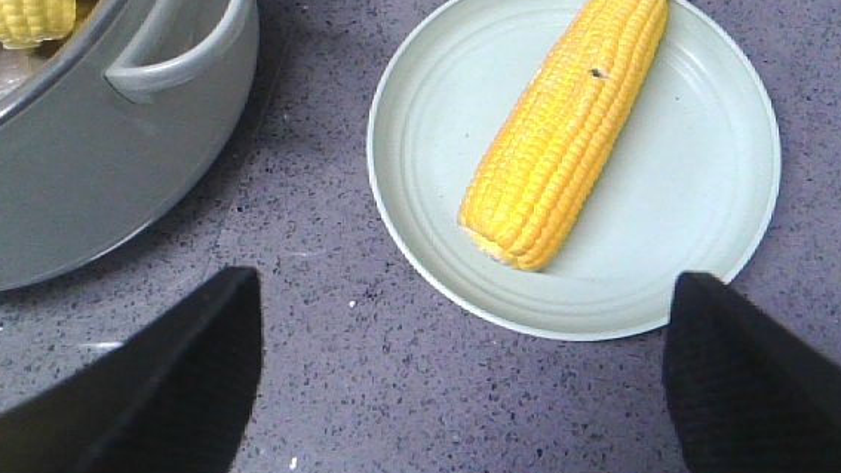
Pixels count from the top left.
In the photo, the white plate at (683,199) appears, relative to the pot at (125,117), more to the right.
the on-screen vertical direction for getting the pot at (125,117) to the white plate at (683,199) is down
